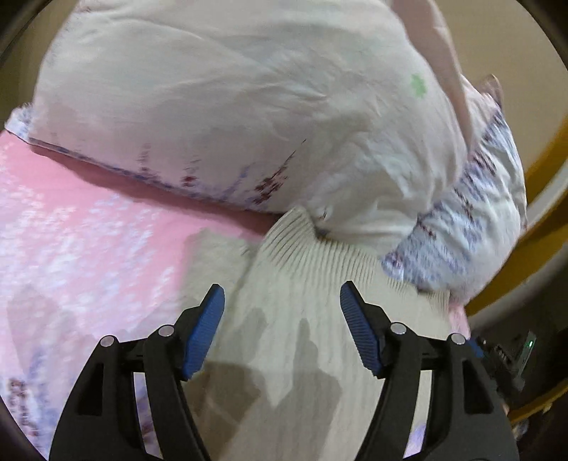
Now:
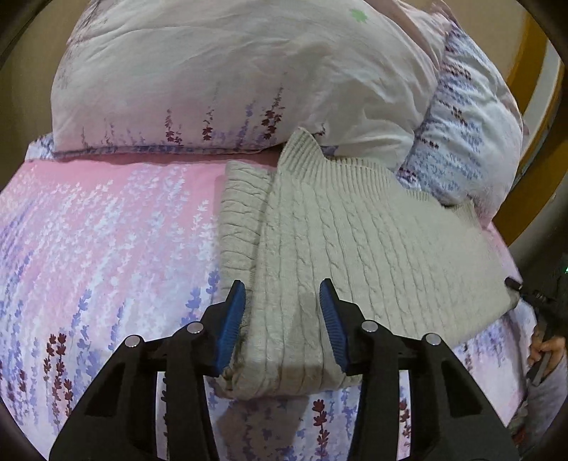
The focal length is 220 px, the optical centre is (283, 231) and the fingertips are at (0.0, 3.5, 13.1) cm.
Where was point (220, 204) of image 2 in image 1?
[185, 278]
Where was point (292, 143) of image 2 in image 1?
[283, 224]
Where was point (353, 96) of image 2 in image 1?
[372, 187]
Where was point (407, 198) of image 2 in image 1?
[386, 282]
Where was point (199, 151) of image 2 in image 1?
[177, 191]
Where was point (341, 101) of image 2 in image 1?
[356, 190]
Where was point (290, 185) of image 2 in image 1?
[266, 277]
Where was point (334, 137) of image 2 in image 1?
[332, 222]
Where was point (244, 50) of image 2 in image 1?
[259, 94]
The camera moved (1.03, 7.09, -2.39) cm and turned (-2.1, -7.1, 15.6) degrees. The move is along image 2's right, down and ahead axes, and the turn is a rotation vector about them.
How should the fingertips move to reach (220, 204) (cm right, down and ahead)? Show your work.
Match in image 1: (185, 278)
Lens distortion: too large to triangulate
Estimated depth ≈ 17.2 cm
Right of the camera = (x - centre x) · depth / focal length = (220 - 283) · 17.2 / 220 = -4.9 cm
Down from the camera = (y - centre y) · depth / focal length = (204 - 231) · 17.2 / 220 = -2.1 cm
From the fingertips = (right, down, depth) - fingertips = (-4.9, -2.1, 17.2) - (0.0, 3.5, 13.1) = (-4.9, -5.6, 4.1) cm
Is that point where the fingertips would close? no
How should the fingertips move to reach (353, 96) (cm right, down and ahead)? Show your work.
Match in image 1: (372, 187)
Lens distortion: too large to triangulate
Estimated depth ≈ 18.2 cm
Right of the camera ≈ 7.0 cm
Down from the camera ≈ -13.5 cm
From the fingertips = (right, down, depth) - fingertips = (7.0, -13.5, 18.2) - (0.0, 3.5, 13.1) = (7.0, -17.0, 5.1) cm
Is that point where the fingertips would close? no
